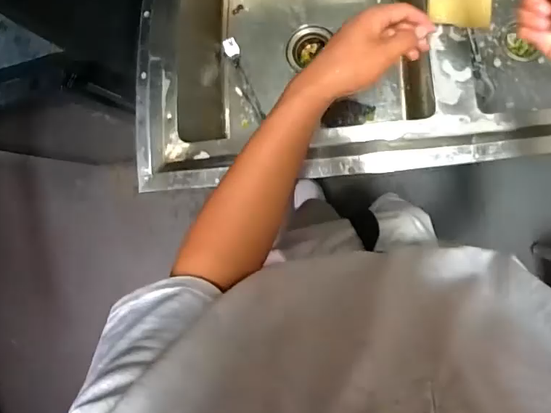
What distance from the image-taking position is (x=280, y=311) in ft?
1.126

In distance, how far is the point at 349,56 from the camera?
380 millimetres

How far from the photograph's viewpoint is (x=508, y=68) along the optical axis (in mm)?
820

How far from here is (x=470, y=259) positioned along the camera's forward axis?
1.459ft

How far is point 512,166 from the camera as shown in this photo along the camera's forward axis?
4.071 feet

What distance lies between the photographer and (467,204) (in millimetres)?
1384

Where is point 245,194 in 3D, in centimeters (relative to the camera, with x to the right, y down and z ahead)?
(-2.7, -1.0, 39.9)

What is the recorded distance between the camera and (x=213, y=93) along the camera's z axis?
839mm

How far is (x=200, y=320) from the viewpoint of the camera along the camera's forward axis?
0.327 meters

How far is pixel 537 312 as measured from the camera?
0.317m

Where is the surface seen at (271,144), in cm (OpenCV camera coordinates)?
(-0.4, -5.4, 39.4)
